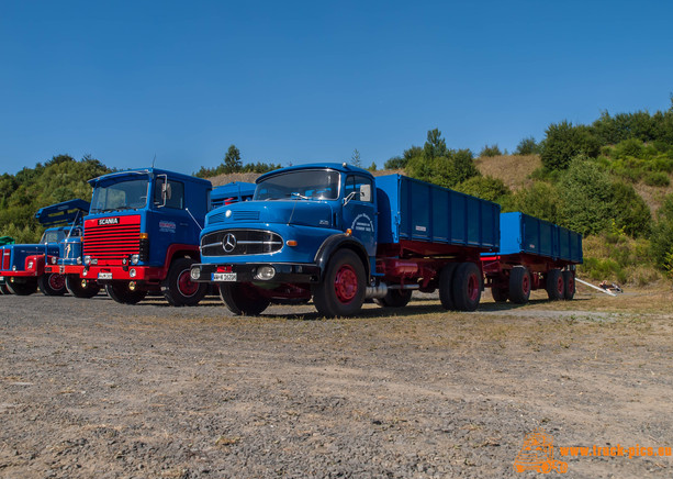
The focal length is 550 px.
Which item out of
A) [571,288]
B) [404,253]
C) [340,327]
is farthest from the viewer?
[571,288]

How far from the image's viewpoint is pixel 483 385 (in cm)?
429

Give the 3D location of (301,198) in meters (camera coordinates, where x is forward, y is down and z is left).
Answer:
(9.82, -0.74, 0.63)

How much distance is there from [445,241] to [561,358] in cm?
681

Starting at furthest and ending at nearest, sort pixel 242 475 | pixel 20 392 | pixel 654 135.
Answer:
pixel 654 135 > pixel 20 392 > pixel 242 475

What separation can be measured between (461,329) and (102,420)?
237 inches

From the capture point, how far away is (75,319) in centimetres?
890

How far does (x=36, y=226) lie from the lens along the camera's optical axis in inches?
1768

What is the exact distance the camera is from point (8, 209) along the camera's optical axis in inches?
2030

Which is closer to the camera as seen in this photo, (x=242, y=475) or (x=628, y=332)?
(x=242, y=475)

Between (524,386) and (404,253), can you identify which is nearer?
(524,386)

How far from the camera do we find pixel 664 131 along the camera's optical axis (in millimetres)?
62419

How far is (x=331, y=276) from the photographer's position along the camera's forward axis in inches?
360

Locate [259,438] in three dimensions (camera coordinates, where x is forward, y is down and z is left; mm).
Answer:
(2866, 1040, 401)

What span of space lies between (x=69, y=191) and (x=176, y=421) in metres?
57.4

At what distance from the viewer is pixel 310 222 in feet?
30.6

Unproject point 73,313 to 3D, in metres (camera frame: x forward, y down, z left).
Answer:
(10.04, 1.36, 4.83)

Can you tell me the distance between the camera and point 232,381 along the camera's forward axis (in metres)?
4.17

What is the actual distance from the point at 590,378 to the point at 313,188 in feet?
20.7

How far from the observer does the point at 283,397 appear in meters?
3.74

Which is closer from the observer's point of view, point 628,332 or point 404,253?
point 628,332

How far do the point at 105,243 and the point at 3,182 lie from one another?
66.4 meters

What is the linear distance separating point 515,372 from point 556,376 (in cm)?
33
